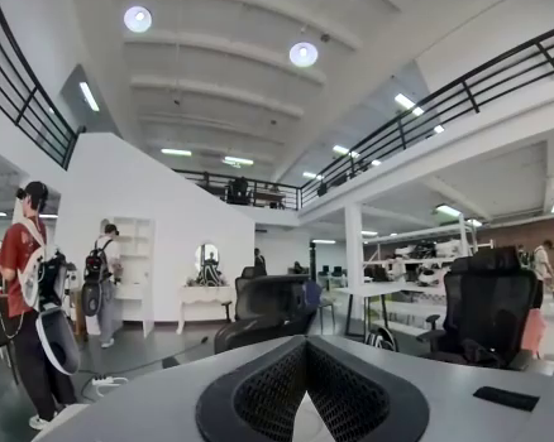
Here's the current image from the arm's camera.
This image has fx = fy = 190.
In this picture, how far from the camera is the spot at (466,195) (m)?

Somewhere near 2.912 m.

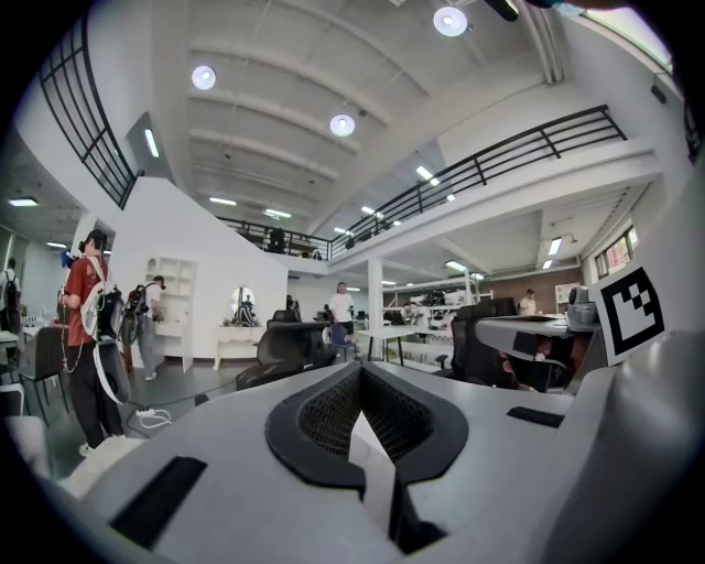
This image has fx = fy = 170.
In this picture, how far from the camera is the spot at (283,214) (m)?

Somewhere near 6.468 m.

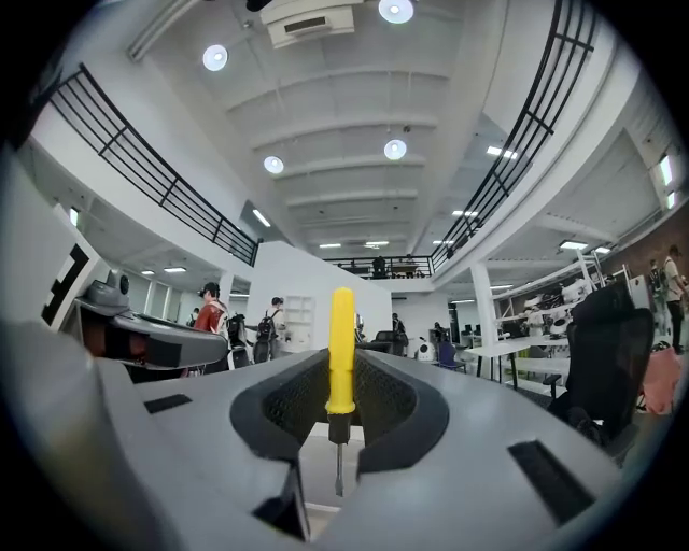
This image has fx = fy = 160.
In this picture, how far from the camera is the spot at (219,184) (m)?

Somewhere near 3.113 m.

